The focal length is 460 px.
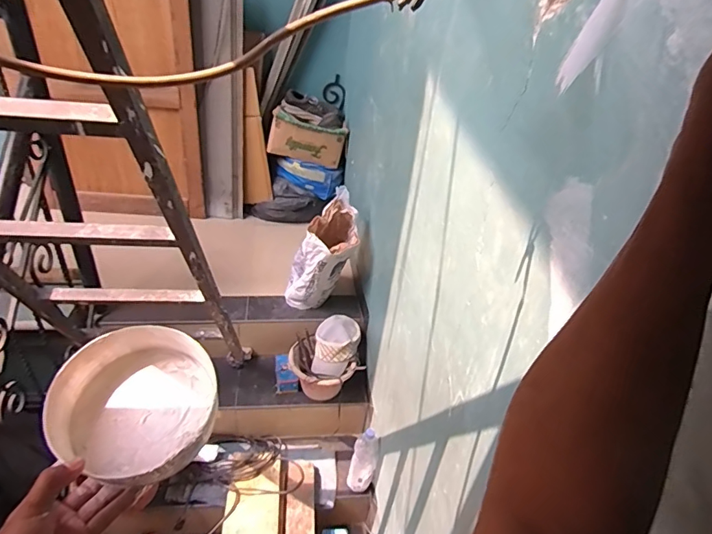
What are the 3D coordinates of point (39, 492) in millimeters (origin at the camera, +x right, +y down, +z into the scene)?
(-304, 216, 446)

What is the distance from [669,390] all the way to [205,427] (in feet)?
1.467

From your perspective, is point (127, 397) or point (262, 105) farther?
point (262, 105)

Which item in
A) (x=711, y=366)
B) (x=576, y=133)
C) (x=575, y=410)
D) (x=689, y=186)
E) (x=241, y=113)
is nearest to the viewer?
(x=689, y=186)

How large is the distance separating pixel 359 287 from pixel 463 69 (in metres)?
1.251

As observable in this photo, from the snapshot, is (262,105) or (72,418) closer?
(72,418)

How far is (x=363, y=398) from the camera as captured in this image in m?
1.863

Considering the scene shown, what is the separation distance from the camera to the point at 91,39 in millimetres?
553

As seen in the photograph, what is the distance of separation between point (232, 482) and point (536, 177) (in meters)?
1.548

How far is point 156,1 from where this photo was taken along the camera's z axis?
2.024 metres

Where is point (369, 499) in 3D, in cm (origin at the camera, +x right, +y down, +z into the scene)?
(5.3, 90.6, 180.8)

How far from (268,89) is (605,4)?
6.920 ft

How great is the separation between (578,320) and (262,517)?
63.56 inches

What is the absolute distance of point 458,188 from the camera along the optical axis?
0.920 m

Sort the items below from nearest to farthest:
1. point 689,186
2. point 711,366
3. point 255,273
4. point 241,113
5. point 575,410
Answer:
point 689,186
point 575,410
point 711,366
point 241,113
point 255,273

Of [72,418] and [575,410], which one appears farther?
[72,418]

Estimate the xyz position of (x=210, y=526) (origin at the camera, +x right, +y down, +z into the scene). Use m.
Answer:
(-0.512, 0.915, 1.635)

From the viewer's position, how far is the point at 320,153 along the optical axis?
2429 millimetres

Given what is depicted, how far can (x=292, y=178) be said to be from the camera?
2476mm

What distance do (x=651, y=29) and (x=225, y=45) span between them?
216.5 cm

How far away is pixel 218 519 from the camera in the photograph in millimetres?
1629

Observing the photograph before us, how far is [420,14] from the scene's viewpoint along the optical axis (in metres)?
1.185

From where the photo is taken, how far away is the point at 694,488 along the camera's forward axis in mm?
387
